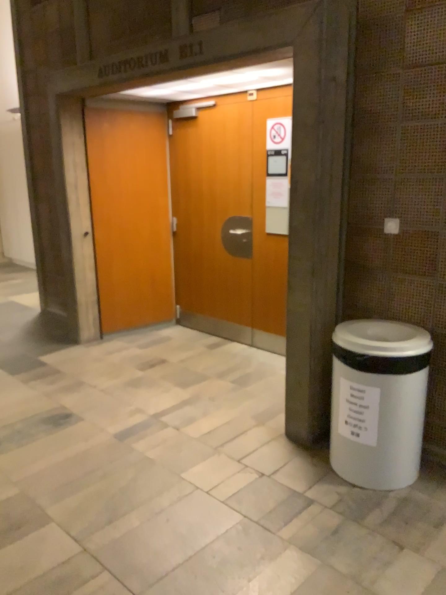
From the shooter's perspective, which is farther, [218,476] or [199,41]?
[199,41]

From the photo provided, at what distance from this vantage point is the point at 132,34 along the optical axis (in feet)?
12.1

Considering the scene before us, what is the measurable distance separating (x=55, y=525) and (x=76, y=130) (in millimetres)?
3159

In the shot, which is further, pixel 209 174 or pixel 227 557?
pixel 209 174

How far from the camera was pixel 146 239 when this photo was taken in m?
4.69

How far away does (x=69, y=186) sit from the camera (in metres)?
4.29

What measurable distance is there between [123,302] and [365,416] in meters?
2.88

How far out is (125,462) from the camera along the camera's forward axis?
264 cm

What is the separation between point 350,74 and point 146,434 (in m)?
2.27

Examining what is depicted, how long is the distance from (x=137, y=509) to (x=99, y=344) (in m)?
2.38

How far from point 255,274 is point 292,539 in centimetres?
243

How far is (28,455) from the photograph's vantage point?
8.87 feet

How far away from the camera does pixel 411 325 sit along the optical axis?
260cm

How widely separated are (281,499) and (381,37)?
7.48 ft

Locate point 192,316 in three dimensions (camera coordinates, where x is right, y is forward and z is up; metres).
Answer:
(-0.28, 4.87, -0.24)

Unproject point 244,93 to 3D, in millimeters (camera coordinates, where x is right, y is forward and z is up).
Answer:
(172, 3922, 1552)

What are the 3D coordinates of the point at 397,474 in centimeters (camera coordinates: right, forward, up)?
(84, 240, -88)

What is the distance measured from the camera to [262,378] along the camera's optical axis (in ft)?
12.2

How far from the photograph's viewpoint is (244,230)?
13.8 feet

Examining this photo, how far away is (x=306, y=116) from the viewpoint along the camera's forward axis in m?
2.45

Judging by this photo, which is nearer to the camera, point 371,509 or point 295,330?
point 371,509

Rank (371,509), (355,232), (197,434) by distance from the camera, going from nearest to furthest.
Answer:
1. (371,509)
2. (355,232)
3. (197,434)

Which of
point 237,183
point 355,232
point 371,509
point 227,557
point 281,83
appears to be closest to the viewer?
point 227,557
